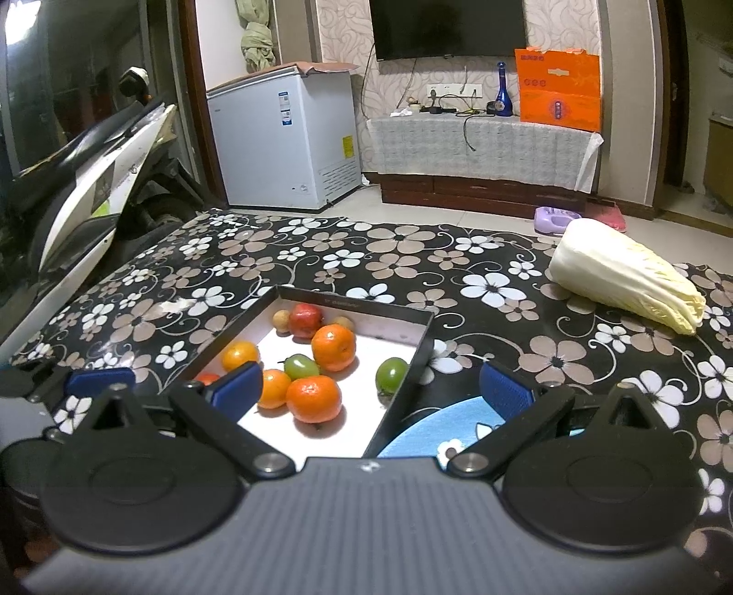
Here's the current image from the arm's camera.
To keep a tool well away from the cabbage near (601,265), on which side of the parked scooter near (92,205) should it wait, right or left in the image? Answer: left
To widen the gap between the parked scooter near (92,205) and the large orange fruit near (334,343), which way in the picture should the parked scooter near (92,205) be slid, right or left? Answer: left
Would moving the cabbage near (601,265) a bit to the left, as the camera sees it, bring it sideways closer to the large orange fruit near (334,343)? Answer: yes
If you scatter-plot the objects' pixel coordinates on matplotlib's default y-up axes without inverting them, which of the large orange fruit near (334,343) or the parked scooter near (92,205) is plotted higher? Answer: the large orange fruit
